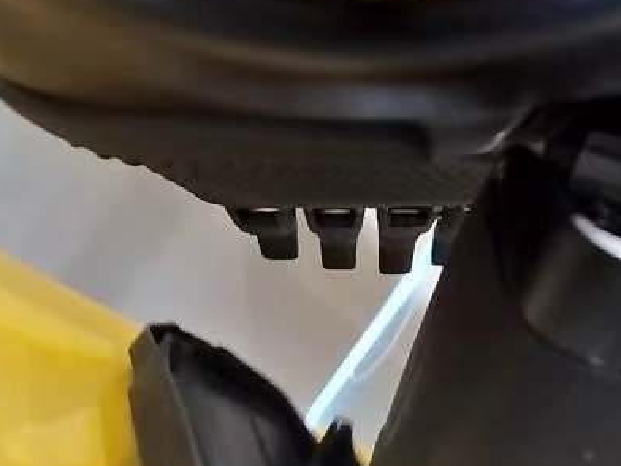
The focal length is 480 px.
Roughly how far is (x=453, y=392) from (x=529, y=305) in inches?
0.78

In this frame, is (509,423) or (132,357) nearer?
(509,423)

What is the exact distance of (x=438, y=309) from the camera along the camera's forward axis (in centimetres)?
7.6

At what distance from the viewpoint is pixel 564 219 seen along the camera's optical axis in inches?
2.31

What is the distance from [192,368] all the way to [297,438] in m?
0.042

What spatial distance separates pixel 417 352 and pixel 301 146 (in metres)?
0.041

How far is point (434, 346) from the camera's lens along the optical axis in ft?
0.249

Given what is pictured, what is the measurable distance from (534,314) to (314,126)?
0.038 m

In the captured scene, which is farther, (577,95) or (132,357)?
(132,357)

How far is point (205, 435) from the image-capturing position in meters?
0.142

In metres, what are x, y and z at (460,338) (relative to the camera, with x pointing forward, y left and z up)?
(0.071, -0.023, -0.016)

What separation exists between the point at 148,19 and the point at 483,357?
59 mm

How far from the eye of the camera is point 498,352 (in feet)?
0.215

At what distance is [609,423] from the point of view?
6.0 cm

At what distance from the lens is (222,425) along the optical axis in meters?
0.146

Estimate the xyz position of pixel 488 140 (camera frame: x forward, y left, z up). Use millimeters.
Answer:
(63, -23, 12)

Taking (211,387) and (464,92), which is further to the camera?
(211,387)

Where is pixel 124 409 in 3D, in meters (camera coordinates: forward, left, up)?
(0.163, 0.062, -0.060)

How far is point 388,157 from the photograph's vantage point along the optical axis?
6.8 centimetres

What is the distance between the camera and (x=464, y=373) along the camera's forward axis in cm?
7.0
